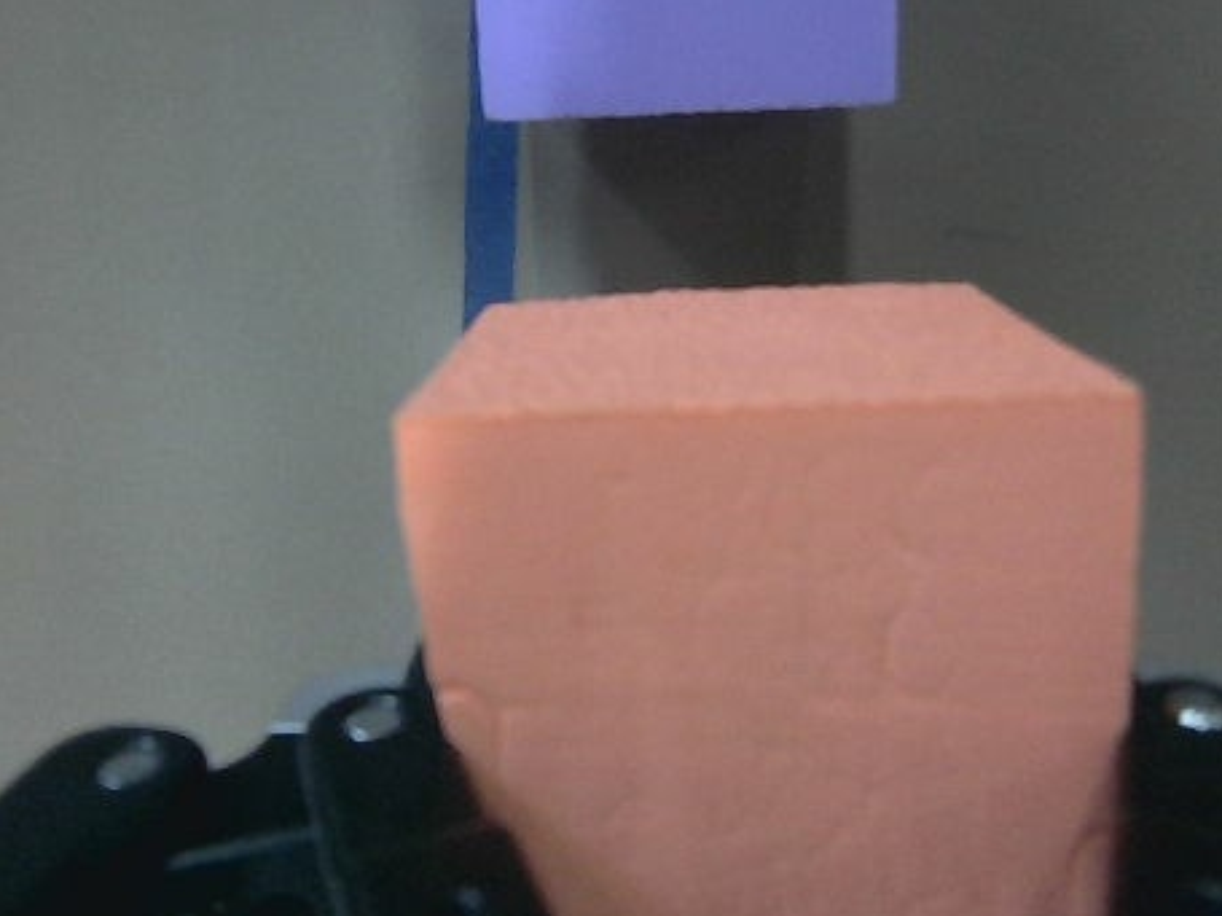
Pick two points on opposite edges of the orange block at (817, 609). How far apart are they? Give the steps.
Physical size ≈ 5.8 cm
Edge pixels: (423, 609), (1132, 609)
Apparent size = 1132 − 423 = 709 px
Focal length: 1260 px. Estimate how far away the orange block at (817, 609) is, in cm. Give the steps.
Depth = focal length × physical size ÷ apparent size = 1260 × 5.8 ÷ 709 = 10.3 cm
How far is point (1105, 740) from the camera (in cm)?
10.5
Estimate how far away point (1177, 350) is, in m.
0.247
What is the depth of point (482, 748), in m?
0.105
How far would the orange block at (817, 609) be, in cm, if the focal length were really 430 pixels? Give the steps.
Depth = focal length × physical size ÷ apparent size = 430 × 5.8 ÷ 709 = 3.5 cm
